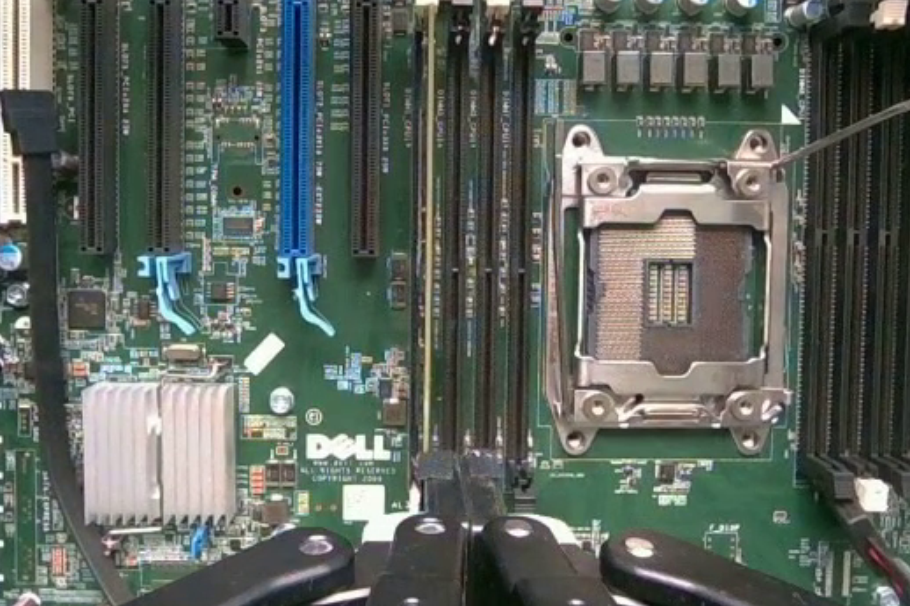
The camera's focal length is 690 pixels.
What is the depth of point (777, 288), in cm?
21.9
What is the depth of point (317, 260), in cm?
21.3
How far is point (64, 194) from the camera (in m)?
0.216
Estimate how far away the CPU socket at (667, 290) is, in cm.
21.7
